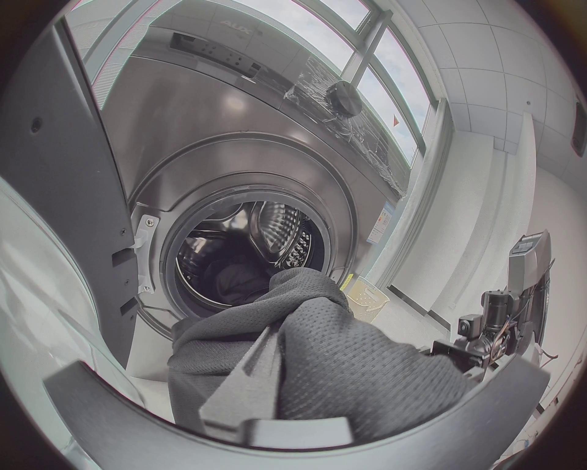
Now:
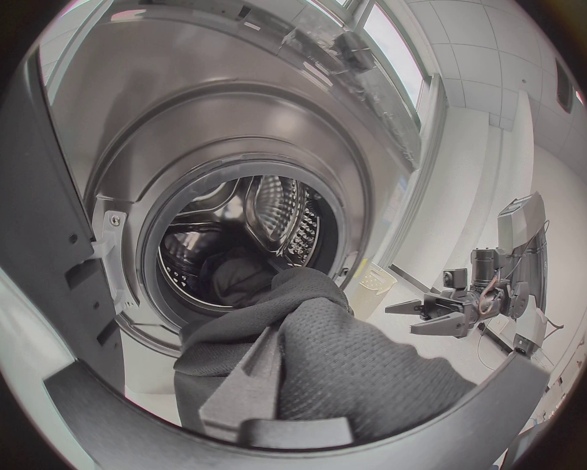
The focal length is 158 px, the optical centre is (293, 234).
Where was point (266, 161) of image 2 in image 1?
[267, 191]
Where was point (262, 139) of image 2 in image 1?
[265, 174]
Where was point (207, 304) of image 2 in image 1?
[209, 301]
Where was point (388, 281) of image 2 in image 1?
[381, 300]
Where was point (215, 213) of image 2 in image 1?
[224, 223]
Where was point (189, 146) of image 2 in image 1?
[212, 176]
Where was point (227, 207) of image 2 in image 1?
[234, 219]
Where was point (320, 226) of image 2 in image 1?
[312, 243]
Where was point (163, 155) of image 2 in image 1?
[192, 181]
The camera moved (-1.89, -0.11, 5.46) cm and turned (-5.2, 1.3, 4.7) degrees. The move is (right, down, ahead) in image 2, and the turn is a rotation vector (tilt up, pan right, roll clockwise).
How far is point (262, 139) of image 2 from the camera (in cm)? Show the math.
Same point in image 1: (265, 174)
Lens distortion: too large to triangulate
Depth ≈ 14.3 cm
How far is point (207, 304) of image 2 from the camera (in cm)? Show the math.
Same point in image 1: (209, 301)
Lens distortion: too large to triangulate
Depth ≈ 27.4 cm
